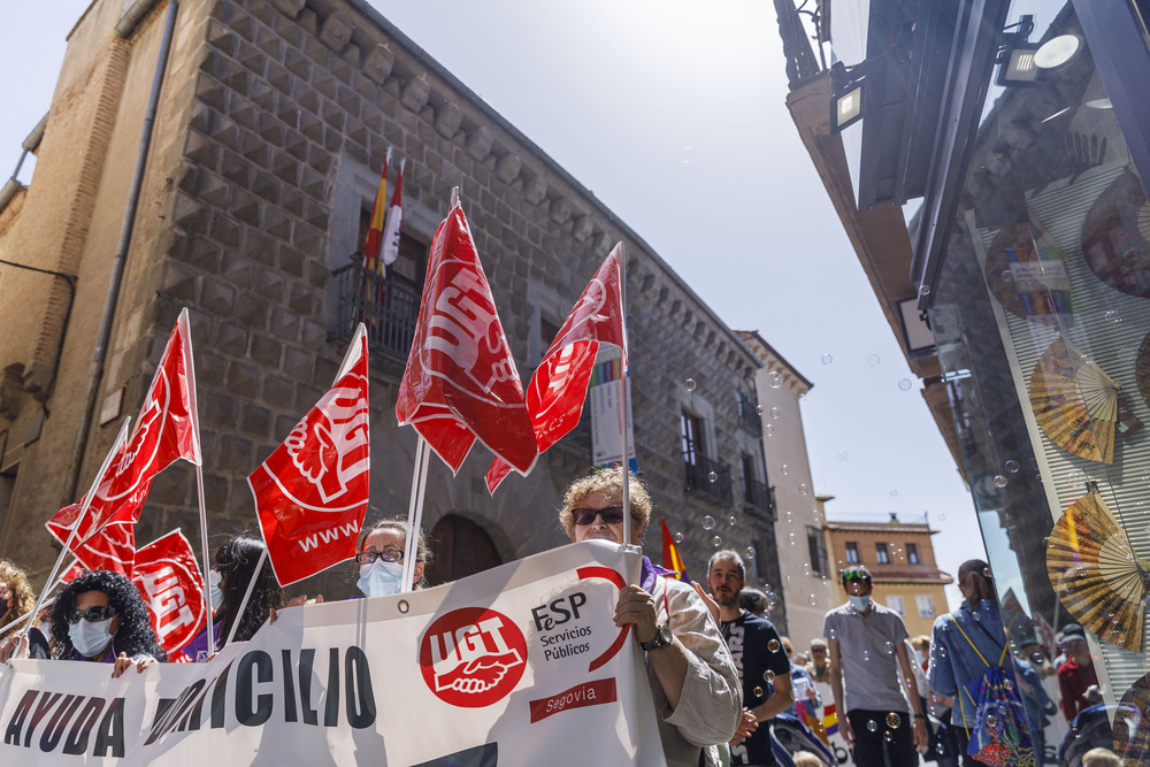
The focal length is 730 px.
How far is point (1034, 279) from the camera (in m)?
2.29
